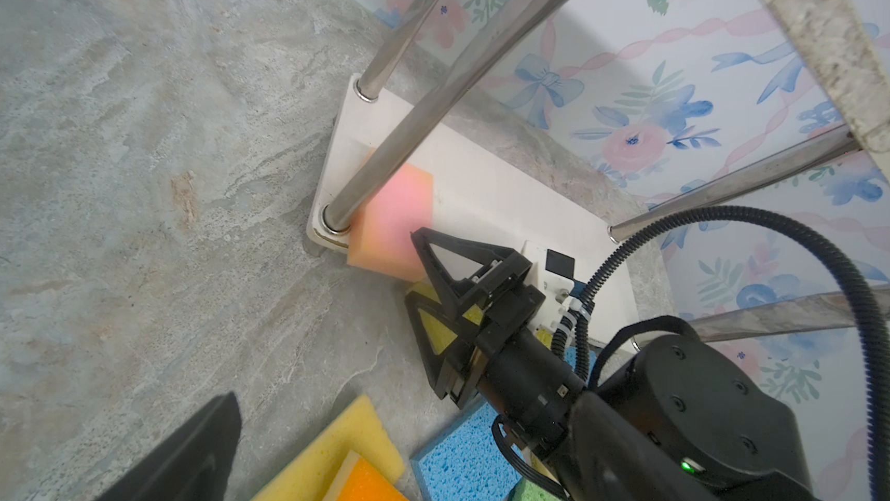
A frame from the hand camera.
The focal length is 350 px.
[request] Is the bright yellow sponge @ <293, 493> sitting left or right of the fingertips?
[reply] left
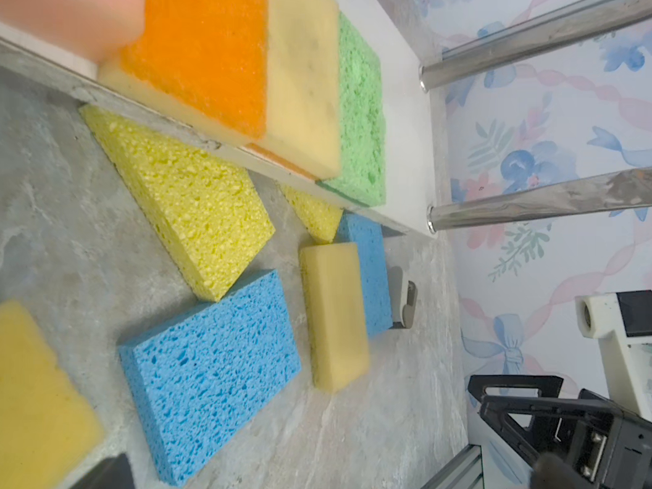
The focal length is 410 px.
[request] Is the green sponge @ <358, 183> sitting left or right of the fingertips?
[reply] right
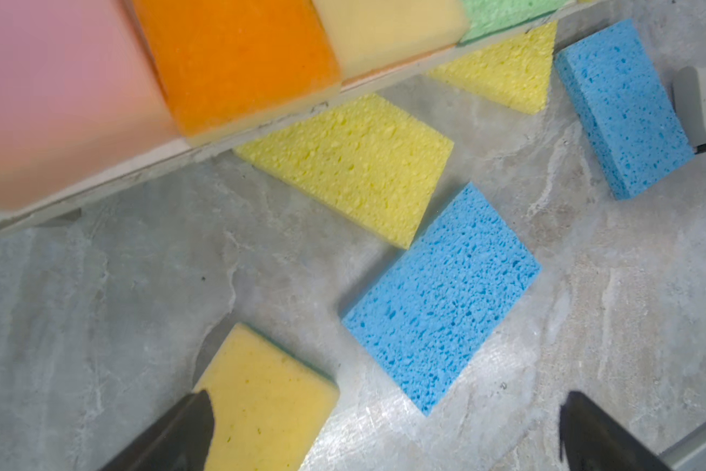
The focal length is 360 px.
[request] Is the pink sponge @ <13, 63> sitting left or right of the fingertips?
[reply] left
